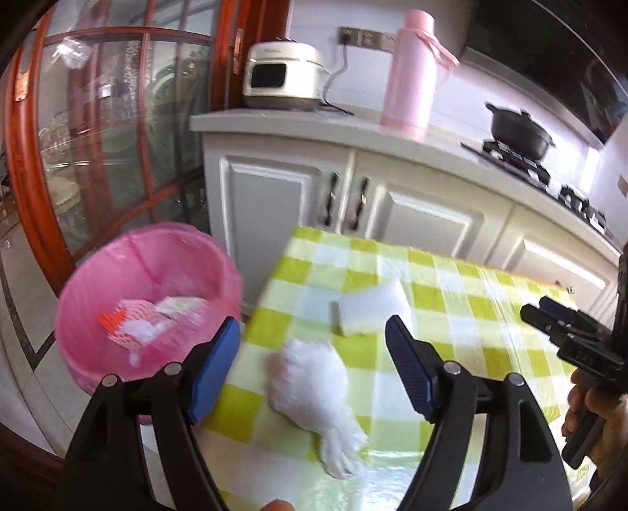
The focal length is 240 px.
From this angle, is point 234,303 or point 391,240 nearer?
point 234,303

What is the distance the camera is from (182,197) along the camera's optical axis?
0.725 metres

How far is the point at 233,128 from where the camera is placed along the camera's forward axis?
0.458 m

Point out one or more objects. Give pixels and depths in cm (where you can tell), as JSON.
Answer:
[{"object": "pink bag", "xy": [145, 299], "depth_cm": 32.9}, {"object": "white sponge block", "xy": [371, 311], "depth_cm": 26.8}, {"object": "black pot", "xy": [518, 132]}, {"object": "pink flask", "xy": [406, 75], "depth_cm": 46.0}, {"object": "cream cooker", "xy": [281, 77], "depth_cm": 52.5}]

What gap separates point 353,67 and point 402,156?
0.680m

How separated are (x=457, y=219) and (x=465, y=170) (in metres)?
0.127

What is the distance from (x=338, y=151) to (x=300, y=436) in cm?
47.4

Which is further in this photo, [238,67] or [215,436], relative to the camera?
[238,67]

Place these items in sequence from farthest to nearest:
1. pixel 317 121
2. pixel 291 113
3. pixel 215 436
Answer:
pixel 291 113 > pixel 317 121 > pixel 215 436

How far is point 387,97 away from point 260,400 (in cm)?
71.4

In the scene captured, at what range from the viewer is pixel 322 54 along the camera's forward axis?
739 millimetres

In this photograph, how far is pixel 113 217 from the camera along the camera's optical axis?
0.454 m

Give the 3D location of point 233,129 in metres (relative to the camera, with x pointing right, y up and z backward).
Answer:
(-0.175, 0.283, -0.459)

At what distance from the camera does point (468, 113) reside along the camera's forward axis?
727mm

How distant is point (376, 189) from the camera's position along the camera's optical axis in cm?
48.7

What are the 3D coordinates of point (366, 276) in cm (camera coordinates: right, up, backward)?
(8.6, -2.9, -38.0)

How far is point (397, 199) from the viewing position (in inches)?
19.22

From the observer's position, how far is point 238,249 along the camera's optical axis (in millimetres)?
694
